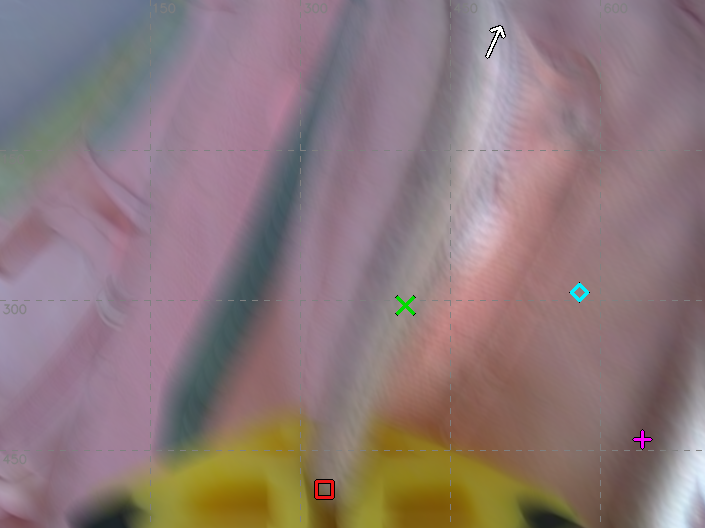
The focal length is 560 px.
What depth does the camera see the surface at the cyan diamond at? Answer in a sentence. The range from the camera to the surface at the cyan diamond is 0.092 meters.
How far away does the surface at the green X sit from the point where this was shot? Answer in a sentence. The z-distance from the camera to the surface at the green X is 0.069 meters.
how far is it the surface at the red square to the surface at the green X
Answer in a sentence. From the surface at the red square to the surface at the green X it is 0.024 meters.
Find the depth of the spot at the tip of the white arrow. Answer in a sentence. From the viewpoint of this photo, the spot at the tip of the white arrow is 0.074 meters away.
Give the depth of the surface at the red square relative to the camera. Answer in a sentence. The image puts the surface at the red square at a depth of 0.069 meters.
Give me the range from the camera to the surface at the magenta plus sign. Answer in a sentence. Relative to the camera, the surface at the magenta plus sign sits at a depth of 0.082 meters.
